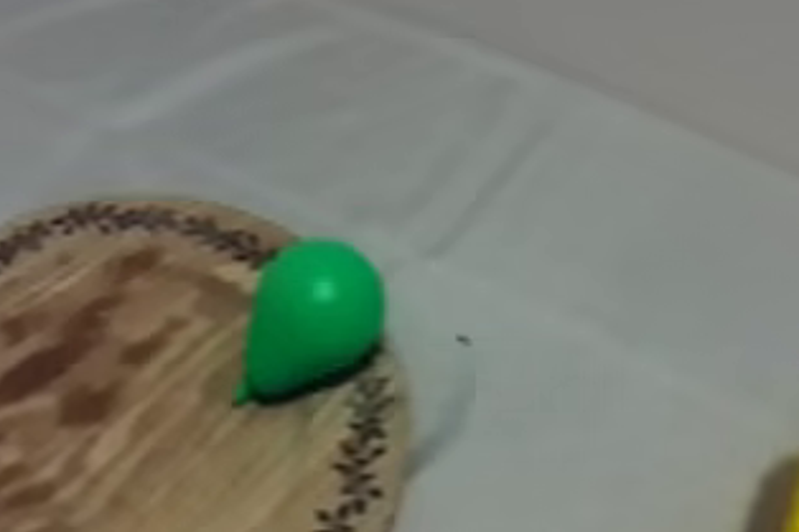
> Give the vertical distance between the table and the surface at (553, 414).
Roughly 0.000 meters.
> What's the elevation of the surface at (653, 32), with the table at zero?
Roughly 0.052 meters.
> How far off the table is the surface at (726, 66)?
Roughly 0.050 meters.
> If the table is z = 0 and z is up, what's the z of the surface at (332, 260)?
Roughly 0.069 meters.
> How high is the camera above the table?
Roughly 0.407 meters.
